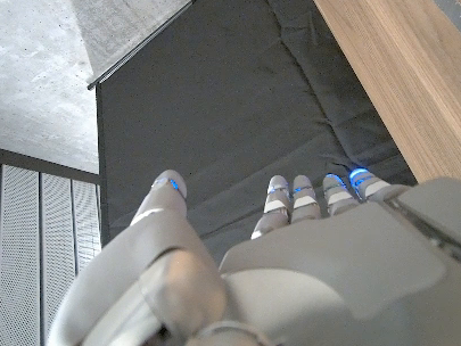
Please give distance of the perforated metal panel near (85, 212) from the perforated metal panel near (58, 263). Straight line: 34.0 centimetres.
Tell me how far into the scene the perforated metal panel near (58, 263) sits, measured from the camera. The depth is 139.5 centimetres.
